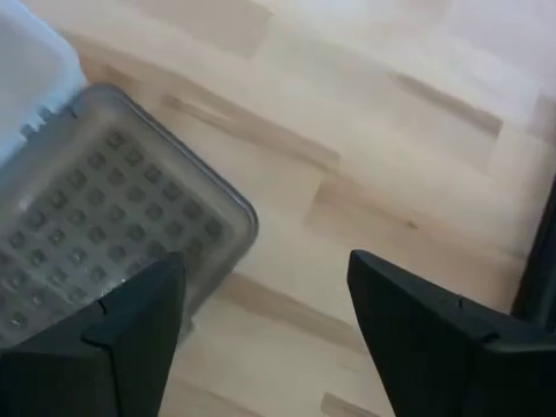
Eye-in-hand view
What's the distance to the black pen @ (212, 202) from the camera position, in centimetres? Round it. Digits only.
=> Not in this picture.
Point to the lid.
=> (68, 249)
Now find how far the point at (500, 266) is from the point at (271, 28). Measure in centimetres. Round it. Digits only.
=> 23
